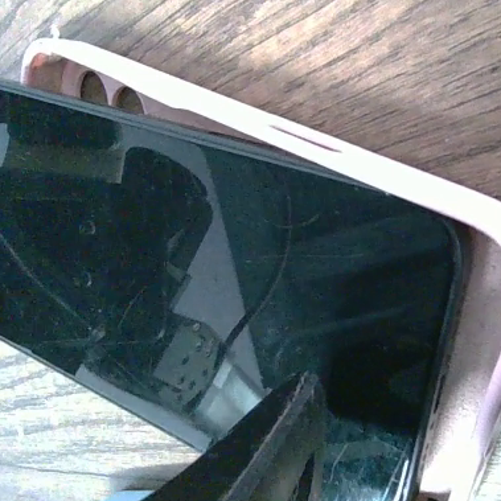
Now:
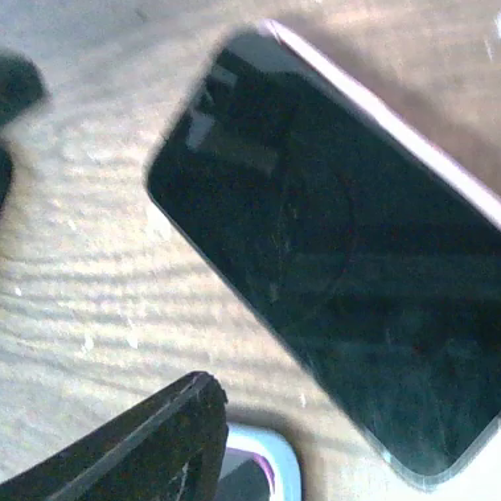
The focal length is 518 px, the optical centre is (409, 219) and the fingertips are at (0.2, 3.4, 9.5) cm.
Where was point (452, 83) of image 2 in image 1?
[241, 17]
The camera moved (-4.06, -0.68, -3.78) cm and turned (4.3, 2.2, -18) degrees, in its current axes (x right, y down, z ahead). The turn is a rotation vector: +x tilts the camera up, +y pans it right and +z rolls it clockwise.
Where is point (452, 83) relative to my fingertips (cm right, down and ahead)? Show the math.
Match in image 1: (241, 17)
Lens distortion: small
Corrected for the turn = (241, 17) rotated by (-4.3, -2.2, 18) degrees = (288, 14)
Parallax in x = 288 - 452 = -164 px
Pixels from centre = 288 - 409 = -121 px
Depth = (focal length * move right - pixels from centre * move ahead) / parallax = (518 * (-4.06) - (-121) * (-3.78)) / (-164) = (-2103.08 - 457.38) / (-164) = -2560.46 / (-164) = 15.6 cm
Right of the camera = (x - centre x) * depth / focal length = (452 - 409) * 15.6 / 518 = 1.3 cm
Down from the camera = (y - centre y) * depth / focal length = (83 - 219) * 15.6 / 518 = -4.1 cm
From the fingertips = (right, down, depth) - fingertips = (1.3, -4.1, 15.6) - (0.2, 3.4, 9.5) = (1.1, -7.5, 6.1) cm
Is that point where the fingertips would close? no
